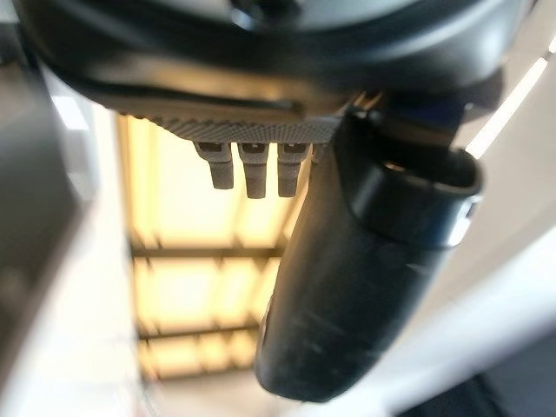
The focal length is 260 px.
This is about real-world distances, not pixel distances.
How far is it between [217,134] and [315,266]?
48 millimetres

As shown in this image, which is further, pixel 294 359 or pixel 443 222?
pixel 294 359

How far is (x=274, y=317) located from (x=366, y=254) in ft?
0.12

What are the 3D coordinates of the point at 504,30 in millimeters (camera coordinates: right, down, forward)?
(35, -31, 43)

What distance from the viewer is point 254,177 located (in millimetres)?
152

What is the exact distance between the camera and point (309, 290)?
63mm

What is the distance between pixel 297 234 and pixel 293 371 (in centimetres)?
4.3

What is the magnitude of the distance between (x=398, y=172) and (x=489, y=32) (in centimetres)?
2.6

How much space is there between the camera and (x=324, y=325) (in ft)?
0.22

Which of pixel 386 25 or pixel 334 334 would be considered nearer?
pixel 386 25

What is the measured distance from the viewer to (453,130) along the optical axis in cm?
5.2

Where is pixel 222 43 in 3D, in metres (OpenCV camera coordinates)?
(-0.011, -0.027, 0.041)

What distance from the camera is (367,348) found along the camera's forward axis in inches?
2.62

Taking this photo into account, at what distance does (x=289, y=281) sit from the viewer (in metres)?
0.07

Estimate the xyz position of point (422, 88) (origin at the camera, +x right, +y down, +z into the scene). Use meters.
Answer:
(0.024, -0.024, 0.049)

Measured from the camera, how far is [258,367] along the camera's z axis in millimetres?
106

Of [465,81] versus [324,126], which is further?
[324,126]

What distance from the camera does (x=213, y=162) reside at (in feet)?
0.44

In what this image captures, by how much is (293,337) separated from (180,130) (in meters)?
0.07

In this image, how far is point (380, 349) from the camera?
0.07m

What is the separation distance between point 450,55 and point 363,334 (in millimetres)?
59
